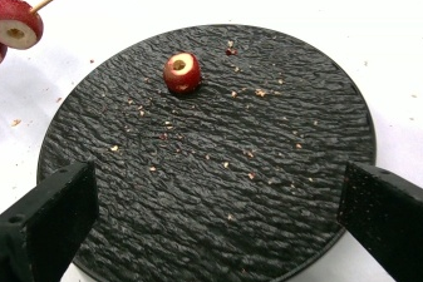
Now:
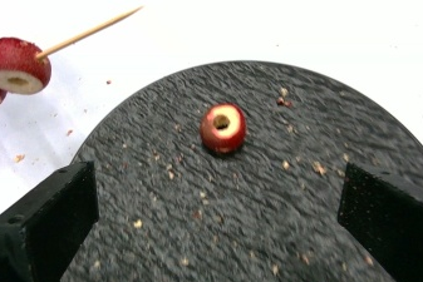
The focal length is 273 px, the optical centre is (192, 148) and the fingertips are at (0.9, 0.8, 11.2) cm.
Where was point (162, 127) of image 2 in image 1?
[134, 80]
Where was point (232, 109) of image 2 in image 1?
[187, 54]
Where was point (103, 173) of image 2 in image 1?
[86, 116]
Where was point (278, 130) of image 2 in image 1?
[227, 72]
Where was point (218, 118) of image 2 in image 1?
[176, 62]
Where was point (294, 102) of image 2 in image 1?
[239, 50]
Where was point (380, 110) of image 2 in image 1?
[304, 44]
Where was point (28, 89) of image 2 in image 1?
[24, 43]
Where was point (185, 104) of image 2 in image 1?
[152, 63]
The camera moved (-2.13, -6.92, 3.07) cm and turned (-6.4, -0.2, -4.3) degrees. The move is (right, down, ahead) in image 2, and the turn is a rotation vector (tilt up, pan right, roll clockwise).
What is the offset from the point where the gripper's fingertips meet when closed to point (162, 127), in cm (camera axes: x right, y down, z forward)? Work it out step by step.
Match in image 1: (134, 80)
Lens distortion: small
Corrected for the turn = (134, 80) rotated by (6.4, 0.2, 4.3) degrees = (140, 42)
Parallax in y = 42 - 127 = -85 px
Pixels from centre = 42 - 148 = -106 px
Depth = (focal length · move down - pixels from centre · move ahead) / parallax = (273 · (-6.92) - (-106) · 3.07) / (-85) = (-1889.16 - (-325.42)) / (-85) = -1563.74 / (-85) = 18.4 cm
Right of the camera = (x - centre x) · depth / focal length = (162 - 192) · 18.4 / 273 = -2.0 cm
Down from the camera = (y - centre y) · depth / focal length = (127 - 148) · 18.4 / 273 = -1.4 cm
From the fingertips = (right, down, depth) - fingertips = (-2.0, -1.4, 18.4) - (0.9, 0.8, 11.2) = (-2.9, -2.2, 7.2) cm
Between the fingers? no
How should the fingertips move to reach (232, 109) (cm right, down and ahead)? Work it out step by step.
Match in image 1: (187, 54)
Lens distortion: small
Corrected for the turn = (187, 54) rotated by (6.4, 0.2, 4.3) degrees = (196, 18)
Parallax in y = 18 - 109 = -91 px
Pixels from centre = 18 - 148 = -130 px
Depth = (focal length · move down - pixels from centre · move ahead) / parallax = (273 · (-6.92) - (-130) · 3.07) / (-91) = (-1889.16 - (-399.1)) / (-91) = -1490.06 / (-91) = 16.4 cm
Right of the camera = (x - centre x) · depth / focal length = (232 - 192) · 16.4 / 273 = 2.4 cm
Down from the camera = (y - centre y) · depth / focal length = (109 - 148) · 16.4 / 273 = -2.3 cm
From the fingertips = (right, down, depth) - fingertips = (2.4, -2.3, 16.4) - (0.9, 0.8, 11.2) = (1.5, -3.1, 5.2) cm
Between the fingers? no
